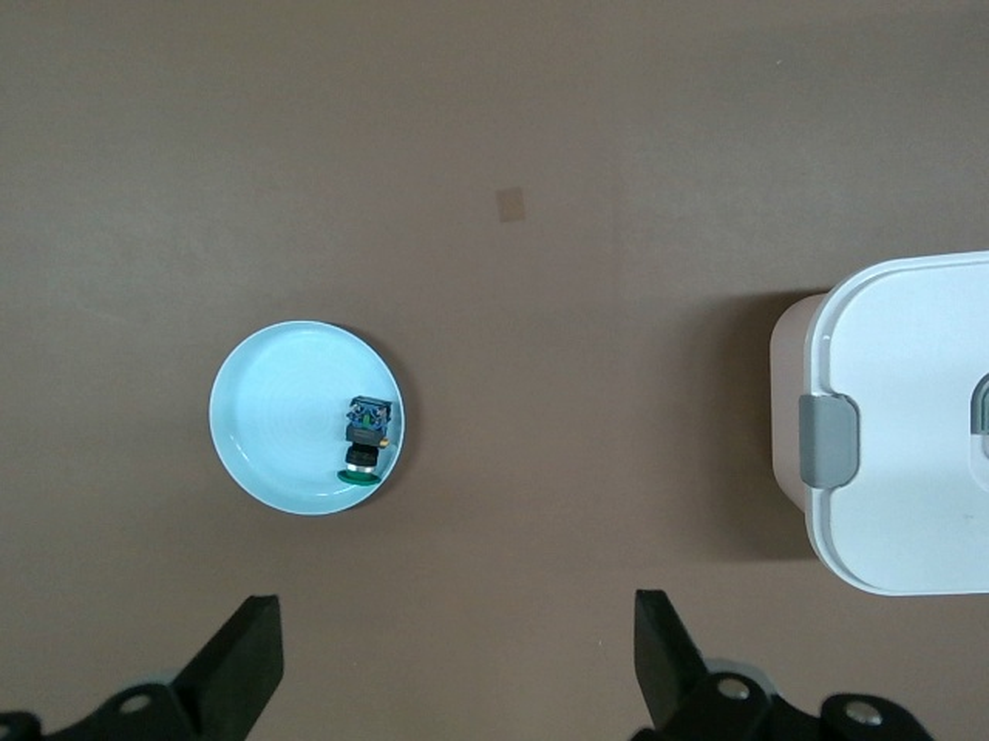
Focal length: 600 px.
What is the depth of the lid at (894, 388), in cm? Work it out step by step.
Actual size ≈ 22.9 cm
Opposite edges: (894, 261), (894, 593)
Size in pixels = 593 - 261 = 332 px
Depth = focal length · actual size / size in pixels = 600 · 22.9 / 332 = 41.4 cm
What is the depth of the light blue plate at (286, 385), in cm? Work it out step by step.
Actual size ≈ 18.3 cm
Opposite edges: (306, 321), (306, 514)
Size in pixels = 514 - 321 = 193 px
Depth = focal length · actual size / size in pixels = 600 · 18.3 / 193 = 56.9 cm
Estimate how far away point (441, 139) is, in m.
0.541
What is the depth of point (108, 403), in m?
0.581
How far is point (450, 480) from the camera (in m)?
0.577
